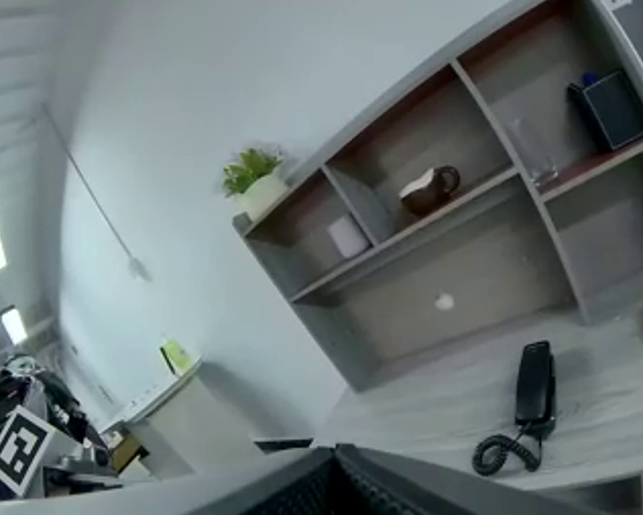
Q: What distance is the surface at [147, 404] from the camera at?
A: The depth of the surface at [147, 404] is 111.8 cm.
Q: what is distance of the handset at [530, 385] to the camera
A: Looking through the camera, the handset at [530, 385] is about 38.1 cm away.
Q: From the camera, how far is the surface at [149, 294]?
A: Relative to the camera, the surface at [149, 294] sits at a depth of 160.5 cm.
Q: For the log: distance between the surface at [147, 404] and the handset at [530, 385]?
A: The direct distance between the surface at [147, 404] and the handset at [530, 385] works out to 135.5 cm.
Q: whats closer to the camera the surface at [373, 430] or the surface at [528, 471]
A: Of the surface at [373, 430] and the surface at [528, 471], the lower depth value goes to the surface at [528, 471].
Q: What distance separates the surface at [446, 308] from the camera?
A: The surface at [446, 308] is at a depth of 75.1 cm.
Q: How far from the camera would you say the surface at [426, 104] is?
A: Relative to the camera, the surface at [426, 104] sits at a depth of 61.2 cm.
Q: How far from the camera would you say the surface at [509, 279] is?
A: Relative to the camera, the surface at [509, 279] sits at a depth of 64.1 cm.
